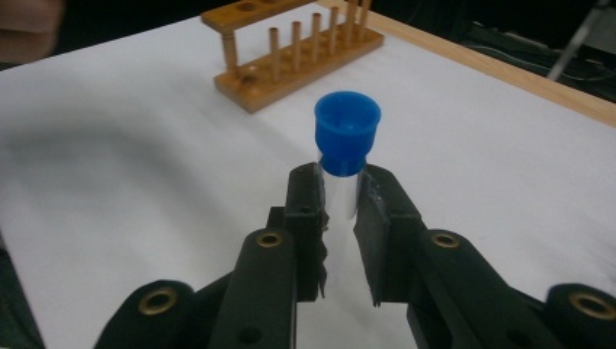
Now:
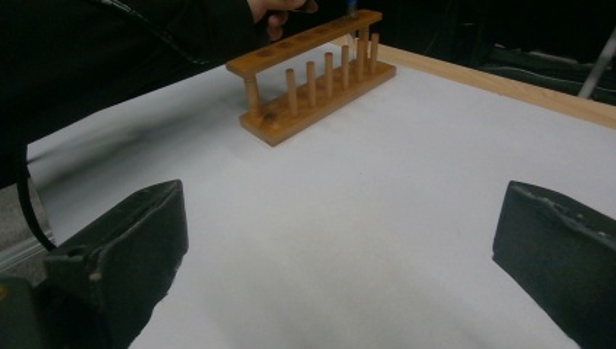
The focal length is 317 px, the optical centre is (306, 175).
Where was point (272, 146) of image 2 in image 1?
[250, 113]
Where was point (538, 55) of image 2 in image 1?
[512, 37]
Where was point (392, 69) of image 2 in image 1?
[380, 38]
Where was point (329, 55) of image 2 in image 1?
[317, 16]
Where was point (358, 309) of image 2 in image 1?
[340, 294]
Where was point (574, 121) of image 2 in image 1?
[557, 107]
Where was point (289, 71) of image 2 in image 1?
[273, 31]
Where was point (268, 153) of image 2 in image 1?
[246, 121]
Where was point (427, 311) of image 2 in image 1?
hidden
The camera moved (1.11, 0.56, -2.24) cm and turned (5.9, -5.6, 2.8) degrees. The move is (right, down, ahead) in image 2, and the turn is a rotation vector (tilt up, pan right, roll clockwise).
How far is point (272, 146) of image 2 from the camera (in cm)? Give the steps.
Same point in image 1: (250, 113)
Lens distortion: small
Without the rotation = (250, 113) rotated by (-5.9, 5.6, -2.8) degrees = (280, 149)
Shift in x = 280 − 272 = 8 px, too small to triangulate
Depth ≈ 36.6 cm
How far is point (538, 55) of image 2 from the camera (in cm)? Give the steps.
Same point in image 1: (512, 37)
Lens distortion: small
Without the rotation = (512, 37) rotated by (-5.9, 5.6, -2.8) degrees = (543, 55)
Shift in x = 543 − 538 = 5 px, too small to triangulate
Depth ≈ 184.5 cm
